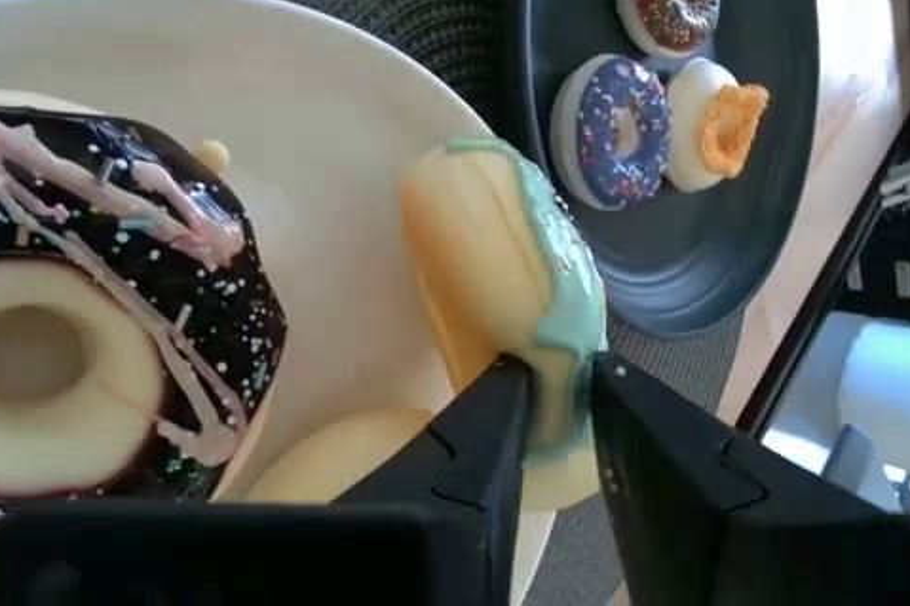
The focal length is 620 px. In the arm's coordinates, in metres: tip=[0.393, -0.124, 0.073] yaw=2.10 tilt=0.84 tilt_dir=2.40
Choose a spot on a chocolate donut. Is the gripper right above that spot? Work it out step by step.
Chocolate donut: at (40, 333)
Where the gripper would land: (335, 324)
Gap right in the image ≈ -0.065 m
Gap up in the image ≈ 0.012 m
Image right, in the arm's axes = (cos(yaw), sin(yaw)) = (cos(2.10), sin(2.10)) = (-0.505, 0.863)
Image up, in the arm's axes = (-sin(yaw), cos(yaw)) = (-0.863, -0.505)
Move = gap right · image right + gap up · image up = -0.065 · (-0.505, 0.863) + 0.012 · (-0.863, -0.505) = (0.022, -0.062) m
Target = tip + move = (0.393, -0.124) + (0.022, -0.062) = (0.415, -0.186) m
Length of the move = √(0.022² + (-0.062)²) = 0.066 m
Lined up (within 0.02 m)? 0.066 ≥ 0.02, so no
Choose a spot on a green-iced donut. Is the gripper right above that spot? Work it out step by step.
Green-iced donut: at (515, 310)
Where the gripper would land: (335, 324)
Gap right in the image ≈ -0.008 m (measured parallel to the ground, though from here the point appears right of the landing spot)
Gap up in the image ≈ 0.014 m
Image right, in the arm's axes = (cos(yaw), sin(yaw)) = (cos(2.10), sin(2.10)) = (-0.505, 0.863)
Image up, in the arm's axes = (-sin(yaw), cos(yaw)) = (-0.863, -0.505)
Move = gap right · image right + gap up · image up = -0.008 · (-0.505, 0.863) + 0.014 · (-0.863, -0.505) = (-0.008, -0.014) m
Target = tip + move = (0.393, -0.124) + (-0.008, -0.014) = (0.385, -0.138) m
Length of the move = √((-0.008)² + (-0.014)²) = 0.016 m
Lined up (within 0.02 m)? 0.016 < 0.02, so yes
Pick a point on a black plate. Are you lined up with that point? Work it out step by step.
Black plate: at (802, 94)
Where the gripper would land: (335, 324)
Gap right in the image ≈ 0.226 m
Gap up in the image ≈ 0.077 m
Image right, in the arm's axes = (cos(yaw), sin(yaw)) = (cos(2.10), sin(2.10)) = (-0.505, 0.863)
Image up, in the arm's axes = (-sin(yaw), cos(yaw)) = (-0.863, -0.505)
Move = gap right · image right + gap up · image up = 0.226 · (-0.505, 0.863) + 0.077 · (-0.863, -0.505) = (-0.181, 0.156) m
Target = tip + move = (0.393, -0.124) + (-0.181, 0.156) = (0.212, 0.032) m
Length of the move = √((-0.181)² + 0.156²) = 0.239 m
Lined up (within 0.02 m)? 0.239 ≥ 0.02, so no
